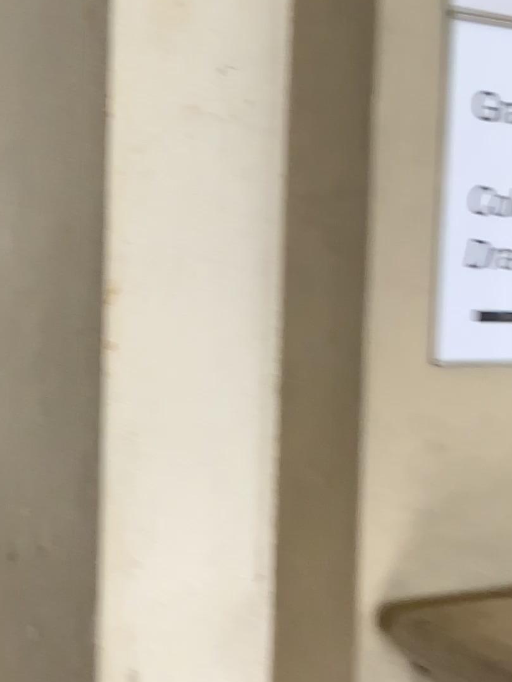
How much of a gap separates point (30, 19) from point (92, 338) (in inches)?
18.2

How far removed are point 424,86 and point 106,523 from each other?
0.49m

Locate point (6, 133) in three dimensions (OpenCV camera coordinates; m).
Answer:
(-0.29, -0.24, 1.15)

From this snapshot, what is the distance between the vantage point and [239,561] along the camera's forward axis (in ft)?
3.19

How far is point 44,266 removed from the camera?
1.03 m

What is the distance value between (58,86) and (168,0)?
0.14 metres

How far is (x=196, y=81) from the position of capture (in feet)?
2.99

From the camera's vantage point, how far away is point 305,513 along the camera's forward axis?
0.92 m

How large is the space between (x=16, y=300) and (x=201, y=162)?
31cm

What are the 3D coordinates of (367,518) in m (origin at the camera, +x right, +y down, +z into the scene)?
(0.10, 0.16, 0.91)

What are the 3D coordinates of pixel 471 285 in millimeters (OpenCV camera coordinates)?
(193, -50, 928)

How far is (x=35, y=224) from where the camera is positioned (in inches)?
44.4

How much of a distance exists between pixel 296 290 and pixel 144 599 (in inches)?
12.9

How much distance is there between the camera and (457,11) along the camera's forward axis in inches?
35.1

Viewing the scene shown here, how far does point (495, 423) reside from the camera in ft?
3.05

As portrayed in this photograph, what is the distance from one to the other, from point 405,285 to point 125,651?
1.43 ft

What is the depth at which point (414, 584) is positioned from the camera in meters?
0.90

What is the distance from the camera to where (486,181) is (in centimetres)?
90
